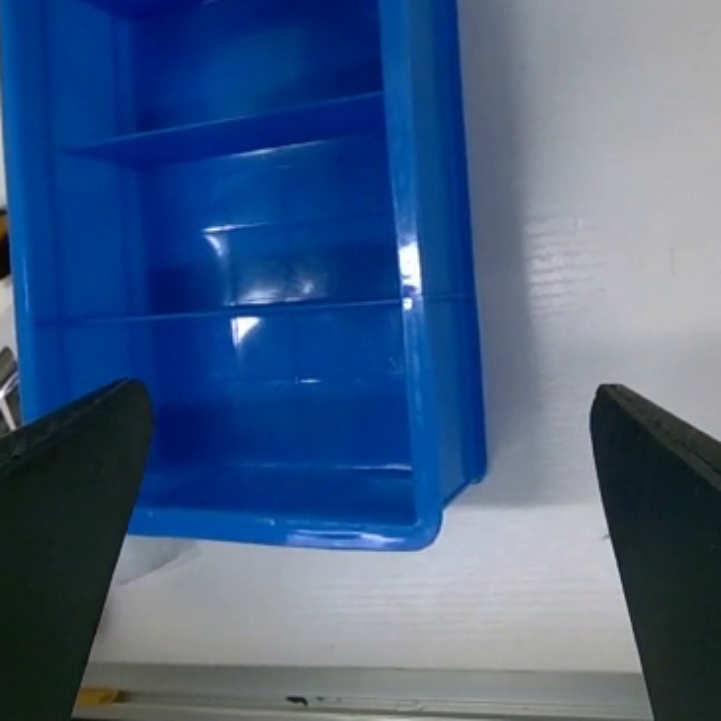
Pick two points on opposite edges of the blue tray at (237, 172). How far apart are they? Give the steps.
Actual size ~ 20.5 cm
Opposite edges: (10, 204), (466, 177)
Size in the image = sqrt((466 - 10)**2 + (204 - 177)**2) = 457 px
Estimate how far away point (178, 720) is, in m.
0.427
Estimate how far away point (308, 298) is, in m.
0.382
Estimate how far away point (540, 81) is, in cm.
34.1
